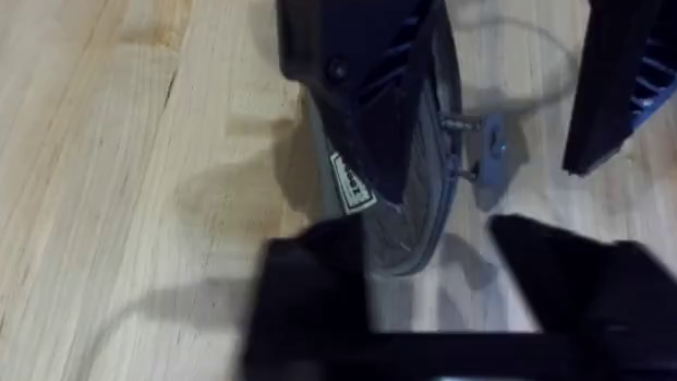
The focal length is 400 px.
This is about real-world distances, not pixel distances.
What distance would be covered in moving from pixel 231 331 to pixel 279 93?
0.165m

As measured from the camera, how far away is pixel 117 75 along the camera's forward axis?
0.280 meters

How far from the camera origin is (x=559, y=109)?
0.313 metres

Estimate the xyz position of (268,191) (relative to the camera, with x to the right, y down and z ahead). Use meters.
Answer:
(-0.047, 0.001, 0.265)

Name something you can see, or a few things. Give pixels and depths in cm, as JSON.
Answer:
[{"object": "bag", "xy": [411, 226], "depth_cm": 20.1}]

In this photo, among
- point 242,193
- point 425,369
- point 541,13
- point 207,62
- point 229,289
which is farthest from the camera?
point 541,13

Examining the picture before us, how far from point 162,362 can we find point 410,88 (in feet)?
0.673

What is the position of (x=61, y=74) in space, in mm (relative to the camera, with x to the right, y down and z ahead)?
(-192, -80, 275)

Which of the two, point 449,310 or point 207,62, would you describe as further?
point 207,62

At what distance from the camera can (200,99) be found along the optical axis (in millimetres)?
281

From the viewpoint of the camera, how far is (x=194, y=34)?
0.976ft

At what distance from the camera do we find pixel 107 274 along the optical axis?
238 millimetres

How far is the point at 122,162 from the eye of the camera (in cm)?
26.0

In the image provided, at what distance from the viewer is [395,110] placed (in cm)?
12.5

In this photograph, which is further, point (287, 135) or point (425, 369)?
point (287, 135)

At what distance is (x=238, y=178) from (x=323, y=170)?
60 mm

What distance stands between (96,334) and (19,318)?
44 millimetres

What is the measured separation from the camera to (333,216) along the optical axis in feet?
0.800
